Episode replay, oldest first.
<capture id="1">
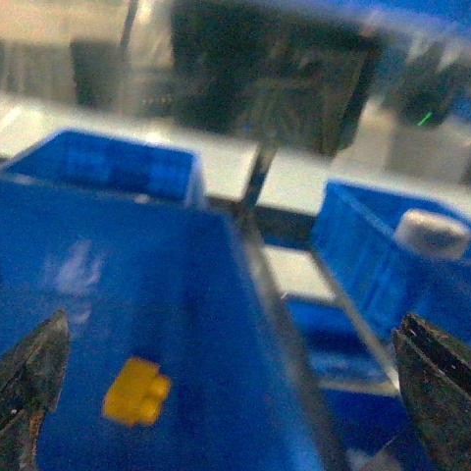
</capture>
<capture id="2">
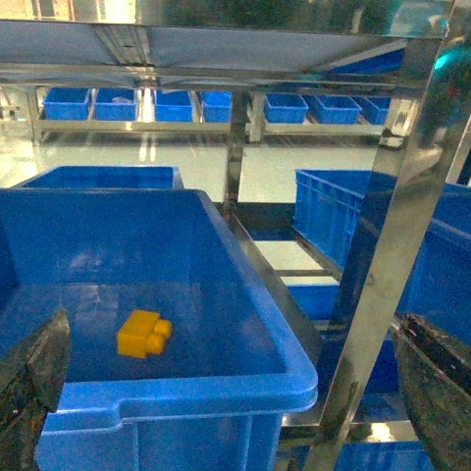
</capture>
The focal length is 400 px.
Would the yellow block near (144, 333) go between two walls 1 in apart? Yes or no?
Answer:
no
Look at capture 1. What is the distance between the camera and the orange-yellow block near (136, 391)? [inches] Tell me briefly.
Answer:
Roughly 17.1 in from the viewpoint.
